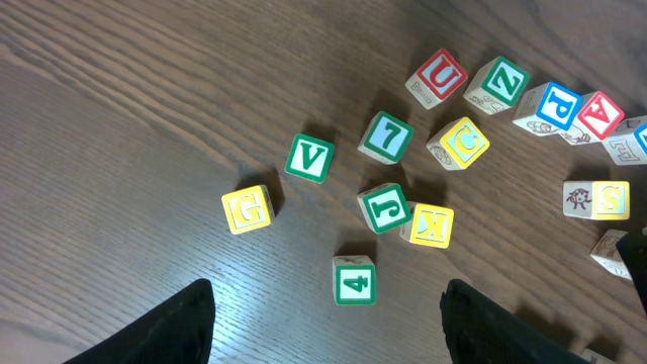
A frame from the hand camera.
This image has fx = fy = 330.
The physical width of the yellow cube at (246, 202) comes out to 32 millimetres.
